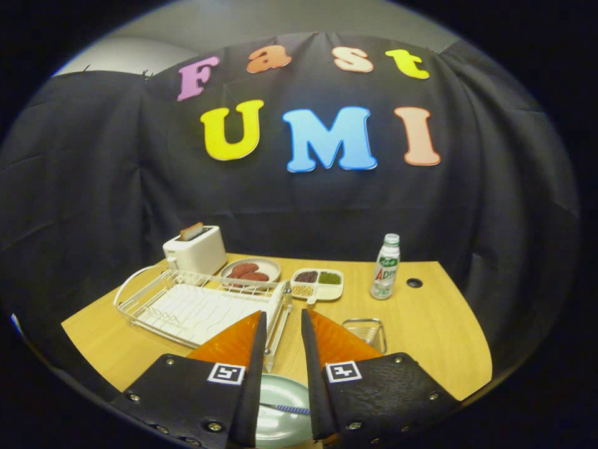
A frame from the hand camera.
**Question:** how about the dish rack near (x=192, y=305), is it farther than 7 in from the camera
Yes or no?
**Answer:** Yes

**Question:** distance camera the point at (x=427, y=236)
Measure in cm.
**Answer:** Around 75.7 cm

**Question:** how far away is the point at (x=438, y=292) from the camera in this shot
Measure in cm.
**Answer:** Around 47.7 cm

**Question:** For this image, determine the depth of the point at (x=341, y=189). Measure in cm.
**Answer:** Around 77.7 cm

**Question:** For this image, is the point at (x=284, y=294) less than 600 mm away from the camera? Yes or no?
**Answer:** Yes

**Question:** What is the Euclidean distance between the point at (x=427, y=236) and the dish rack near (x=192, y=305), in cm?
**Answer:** Around 91.5 cm

